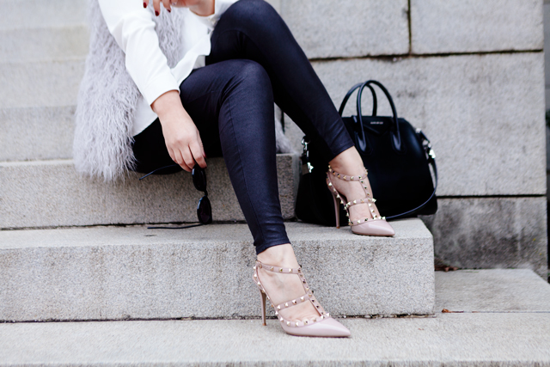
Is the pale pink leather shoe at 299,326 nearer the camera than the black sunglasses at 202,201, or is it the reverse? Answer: the pale pink leather shoe
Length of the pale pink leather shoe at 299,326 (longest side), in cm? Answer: 21.7 cm
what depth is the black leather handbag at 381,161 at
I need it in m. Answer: 1.301 m
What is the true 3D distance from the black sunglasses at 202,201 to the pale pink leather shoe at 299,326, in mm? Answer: 366 mm
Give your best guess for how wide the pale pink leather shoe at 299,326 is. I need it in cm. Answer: 8.9 cm
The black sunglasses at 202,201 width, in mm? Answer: 143 mm
